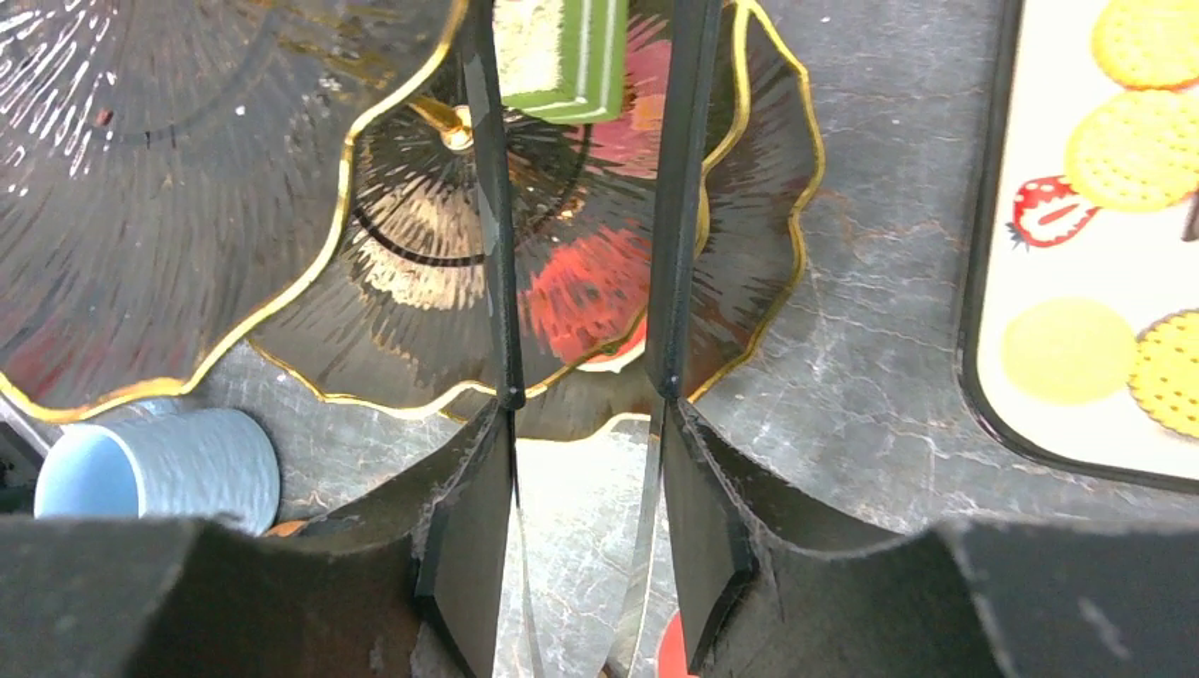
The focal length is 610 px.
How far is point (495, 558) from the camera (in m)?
0.108
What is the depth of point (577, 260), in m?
0.295
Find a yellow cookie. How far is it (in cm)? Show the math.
Position in the image: (1134, 141)
Opposite edges: (1131, 92), (1131, 211)
Size in the image = 211 - 92 = 119 px
True size ≈ 4.9 cm
Distance from the camera = focal length × true size / size in the image = 610 × 4.9 / 119 = 25.1 cm
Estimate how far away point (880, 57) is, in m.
0.286
